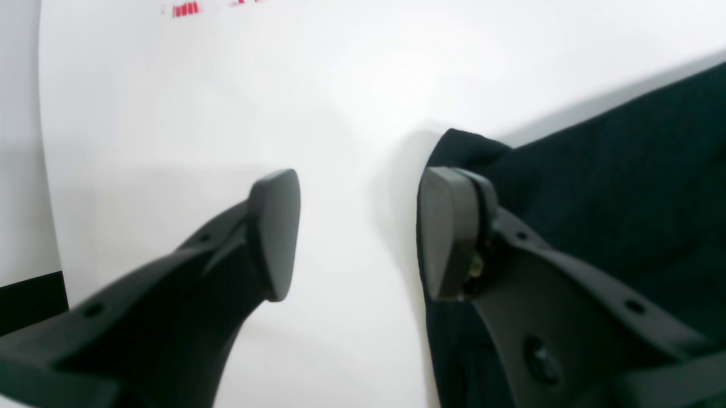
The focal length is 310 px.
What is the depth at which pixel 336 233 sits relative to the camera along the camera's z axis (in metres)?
0.219

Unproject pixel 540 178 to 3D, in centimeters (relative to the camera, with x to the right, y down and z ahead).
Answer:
(9.8, -1.6, 17.6)

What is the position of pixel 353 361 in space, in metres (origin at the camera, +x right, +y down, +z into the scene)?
(-0.011, 0.113, 0.225)

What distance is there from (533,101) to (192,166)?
237mm

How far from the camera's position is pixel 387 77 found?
0.201 m

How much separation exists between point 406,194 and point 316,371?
0.152m

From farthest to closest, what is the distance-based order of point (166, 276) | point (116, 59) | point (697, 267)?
point (116, 59) → point (697, 267) → point (166, 276)

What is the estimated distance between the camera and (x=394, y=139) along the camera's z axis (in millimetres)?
203

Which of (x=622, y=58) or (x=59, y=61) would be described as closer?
(x=622, y=58)

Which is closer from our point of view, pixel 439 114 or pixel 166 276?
pixel 166 276

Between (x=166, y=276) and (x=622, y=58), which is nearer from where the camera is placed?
(x=166, y=276)

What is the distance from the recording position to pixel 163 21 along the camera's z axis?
0.226m

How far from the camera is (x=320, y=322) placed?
0.229 metres

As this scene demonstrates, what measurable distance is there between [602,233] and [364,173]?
0.144 meters

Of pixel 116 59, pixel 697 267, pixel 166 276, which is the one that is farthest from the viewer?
pixel 116 59

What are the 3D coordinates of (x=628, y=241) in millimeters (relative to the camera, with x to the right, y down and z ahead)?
(142, 19, 168)

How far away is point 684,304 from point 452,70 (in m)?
0.181

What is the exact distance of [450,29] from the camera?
18.6 cm

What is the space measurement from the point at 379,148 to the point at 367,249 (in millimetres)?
69

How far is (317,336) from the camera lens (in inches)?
9.08

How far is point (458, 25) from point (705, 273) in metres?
0.191

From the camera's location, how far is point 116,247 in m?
0.251

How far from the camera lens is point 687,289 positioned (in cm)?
16.0
